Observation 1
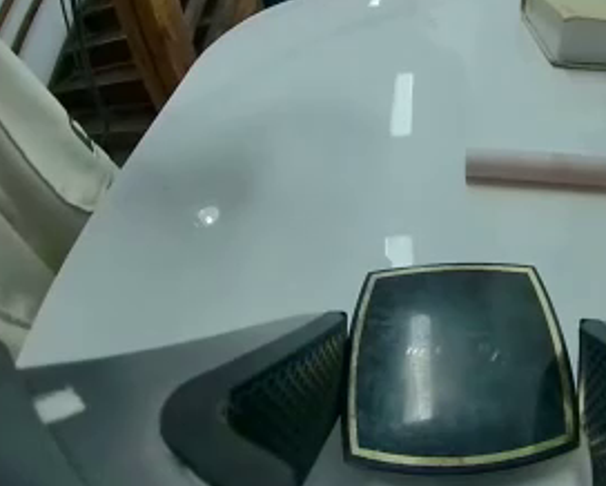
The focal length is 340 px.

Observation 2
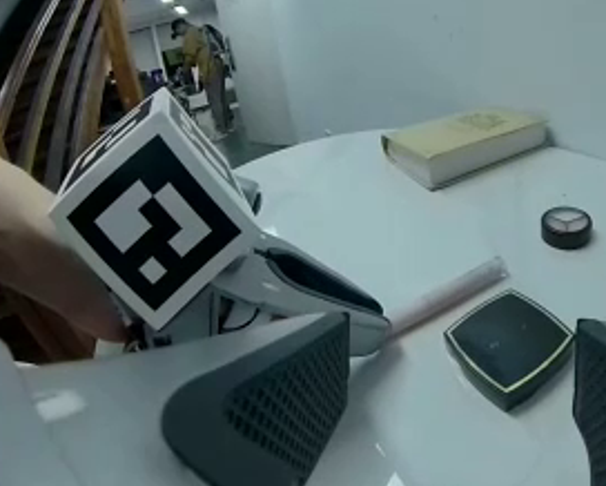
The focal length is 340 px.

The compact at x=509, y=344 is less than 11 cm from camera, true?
No

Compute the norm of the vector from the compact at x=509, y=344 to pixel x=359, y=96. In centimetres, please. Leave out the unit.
118.3

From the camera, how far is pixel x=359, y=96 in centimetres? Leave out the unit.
119.3

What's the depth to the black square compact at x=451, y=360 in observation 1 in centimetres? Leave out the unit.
9.2

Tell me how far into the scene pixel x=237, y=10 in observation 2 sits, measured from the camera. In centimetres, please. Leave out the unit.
291.7

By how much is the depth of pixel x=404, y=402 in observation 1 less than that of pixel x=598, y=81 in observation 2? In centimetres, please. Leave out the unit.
18.3

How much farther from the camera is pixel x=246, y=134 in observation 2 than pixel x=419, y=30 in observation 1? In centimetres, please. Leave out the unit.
380.2

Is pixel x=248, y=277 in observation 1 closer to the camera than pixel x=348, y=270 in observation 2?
Yes

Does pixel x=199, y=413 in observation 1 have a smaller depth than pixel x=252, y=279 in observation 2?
Yes

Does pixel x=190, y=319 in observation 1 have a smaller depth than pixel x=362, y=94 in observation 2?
Yes

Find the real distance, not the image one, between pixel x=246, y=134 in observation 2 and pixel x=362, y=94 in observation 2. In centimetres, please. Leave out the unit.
315.1

